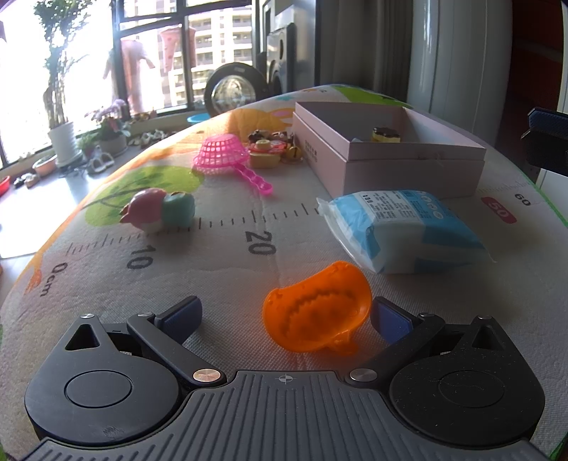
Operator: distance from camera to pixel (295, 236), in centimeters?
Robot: approx. 20 centimeters
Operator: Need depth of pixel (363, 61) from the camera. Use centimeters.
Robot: approx. 73 centimeters
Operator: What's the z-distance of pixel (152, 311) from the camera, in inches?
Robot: approx. 5 inches
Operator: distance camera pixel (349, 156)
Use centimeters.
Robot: approx. 20 centimeters
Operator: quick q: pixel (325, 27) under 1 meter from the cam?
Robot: yes
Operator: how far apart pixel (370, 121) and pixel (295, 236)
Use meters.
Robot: approx. 0.27 meters
